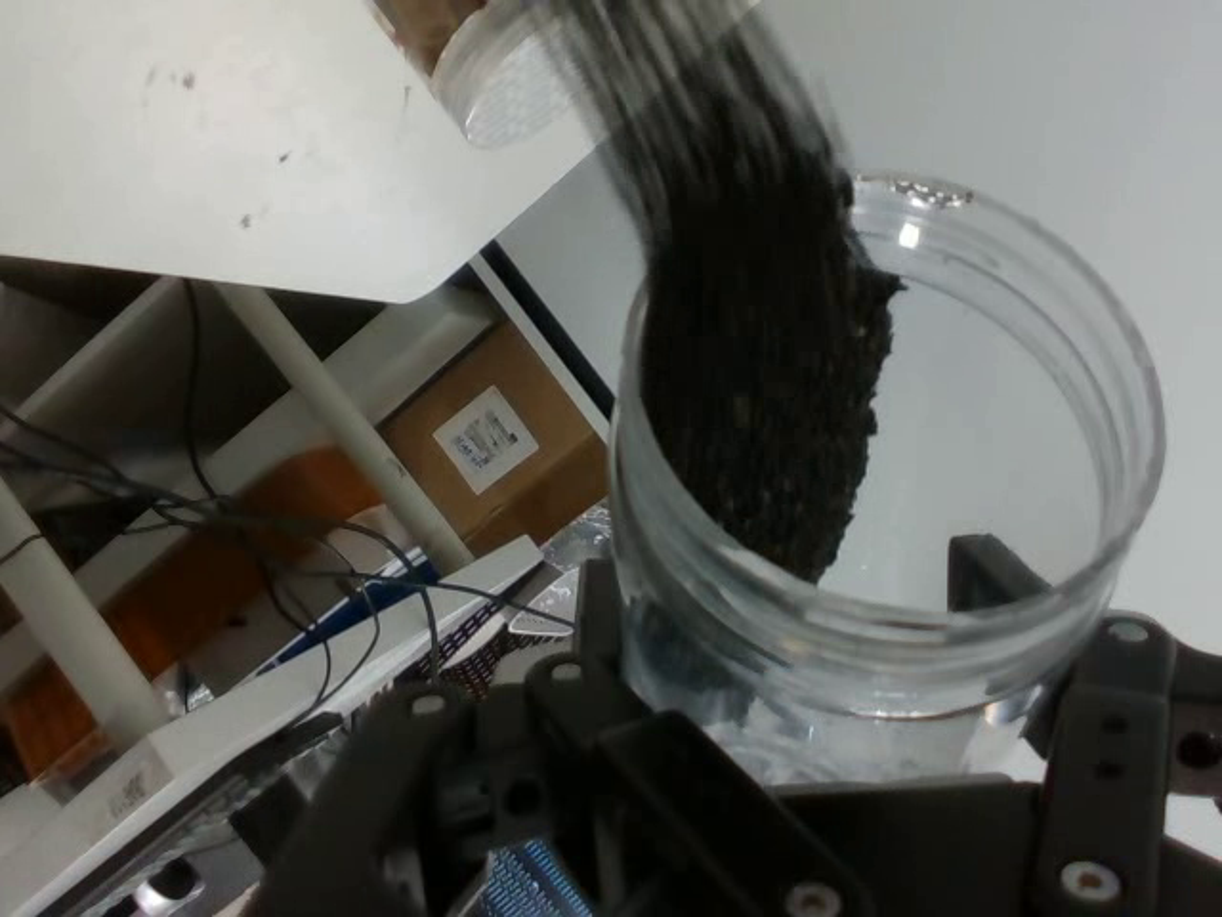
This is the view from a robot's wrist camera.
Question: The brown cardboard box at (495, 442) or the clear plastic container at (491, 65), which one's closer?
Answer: The clear plastic container.

